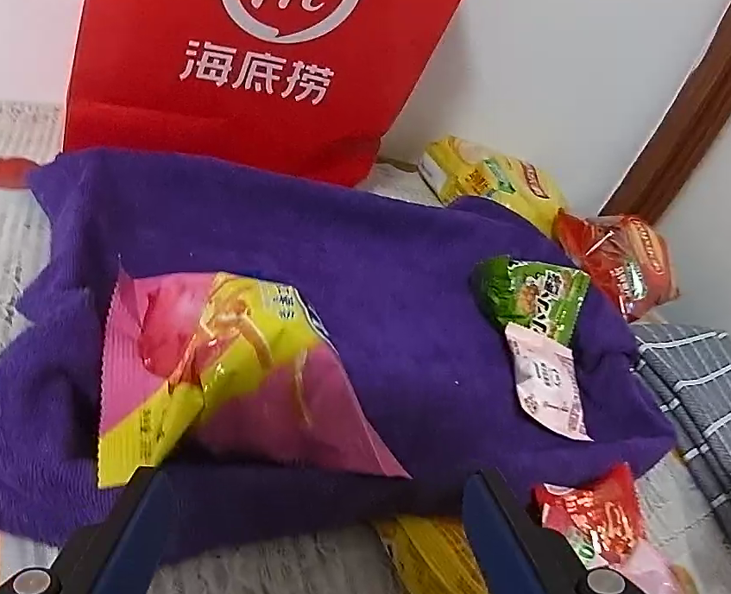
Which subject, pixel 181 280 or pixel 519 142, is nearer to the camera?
pixel 181 280

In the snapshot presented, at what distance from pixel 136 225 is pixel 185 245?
0.029 metres

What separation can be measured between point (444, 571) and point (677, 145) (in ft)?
2.280

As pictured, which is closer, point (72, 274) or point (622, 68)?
point (72, 274)

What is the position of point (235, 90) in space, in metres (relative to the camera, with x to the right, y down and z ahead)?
(-0.079, -0.131, 0.308)

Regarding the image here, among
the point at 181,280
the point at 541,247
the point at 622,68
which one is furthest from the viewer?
the point at 622,68

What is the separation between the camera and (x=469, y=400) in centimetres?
28.1

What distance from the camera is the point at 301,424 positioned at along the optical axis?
6.69 inches

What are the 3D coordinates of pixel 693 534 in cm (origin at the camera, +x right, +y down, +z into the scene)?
(22.5, 15.2, 28.0)

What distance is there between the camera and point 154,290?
199 millimetres

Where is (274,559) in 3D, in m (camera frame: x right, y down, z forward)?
(-0.032, 0.094, 0.173)

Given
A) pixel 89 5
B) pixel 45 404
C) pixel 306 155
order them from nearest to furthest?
pixel 45 404, pixel 89 5, pixel 306 155

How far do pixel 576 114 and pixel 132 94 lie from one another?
19.88 inches

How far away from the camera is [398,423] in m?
0.247

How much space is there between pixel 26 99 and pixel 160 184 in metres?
0.198

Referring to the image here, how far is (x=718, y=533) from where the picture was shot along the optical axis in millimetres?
295

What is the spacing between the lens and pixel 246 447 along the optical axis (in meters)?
0.165

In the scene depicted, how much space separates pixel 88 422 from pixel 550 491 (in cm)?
20.4

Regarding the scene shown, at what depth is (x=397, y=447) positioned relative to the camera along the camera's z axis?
9.27 inches

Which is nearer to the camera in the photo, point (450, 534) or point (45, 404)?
point (45, 404)

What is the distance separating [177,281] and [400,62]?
22.9 centimetres

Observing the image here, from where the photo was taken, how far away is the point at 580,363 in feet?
1.125

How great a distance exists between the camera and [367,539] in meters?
0.194
